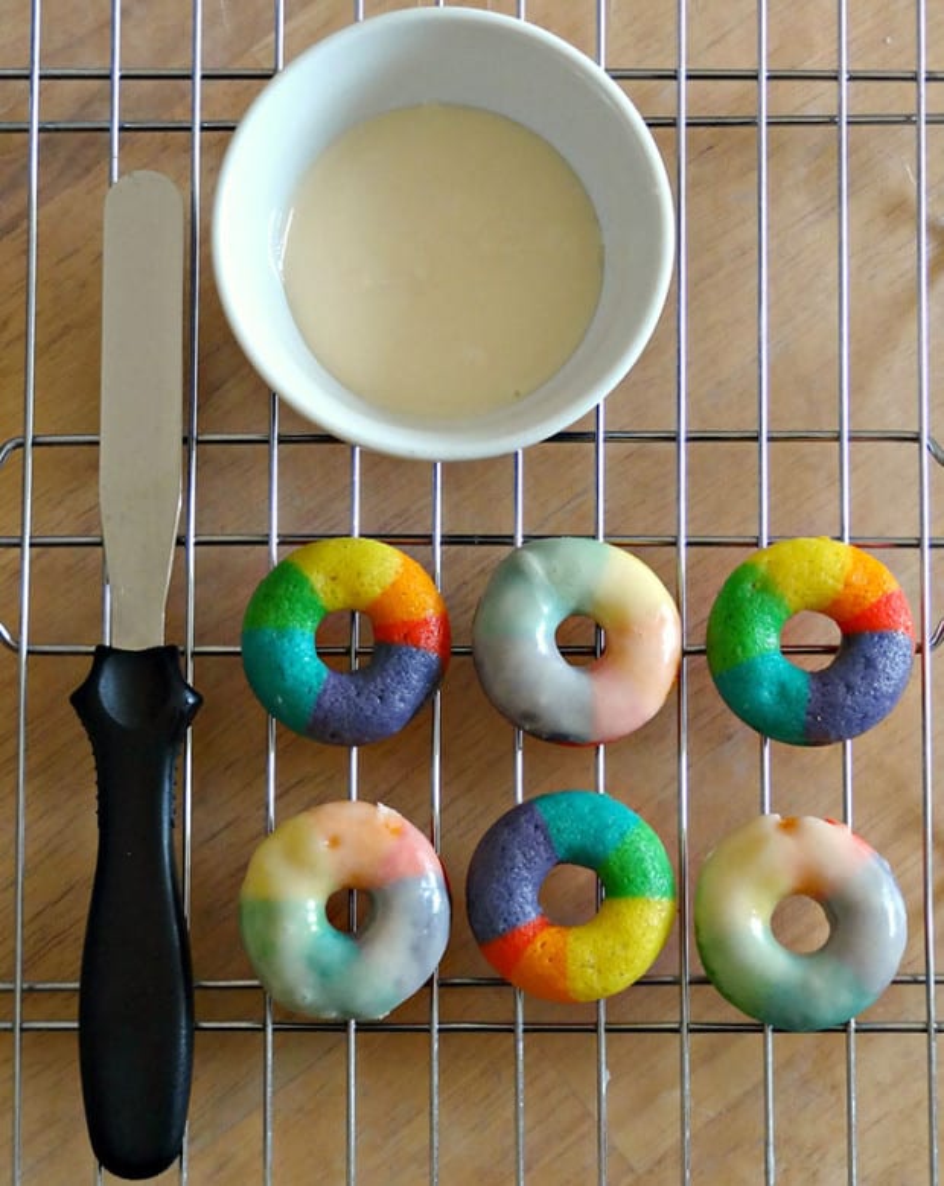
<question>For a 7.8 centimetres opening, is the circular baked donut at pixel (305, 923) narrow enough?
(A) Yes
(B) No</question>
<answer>A</answer>
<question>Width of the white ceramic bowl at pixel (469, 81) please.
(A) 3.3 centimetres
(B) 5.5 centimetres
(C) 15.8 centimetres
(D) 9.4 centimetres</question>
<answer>D</answer>
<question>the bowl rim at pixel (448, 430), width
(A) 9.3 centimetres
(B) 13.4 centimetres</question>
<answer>A</answer>
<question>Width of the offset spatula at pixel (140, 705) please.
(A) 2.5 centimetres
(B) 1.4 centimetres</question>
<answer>A</answer>
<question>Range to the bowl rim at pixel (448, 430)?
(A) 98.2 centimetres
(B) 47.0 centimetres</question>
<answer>B</answer>
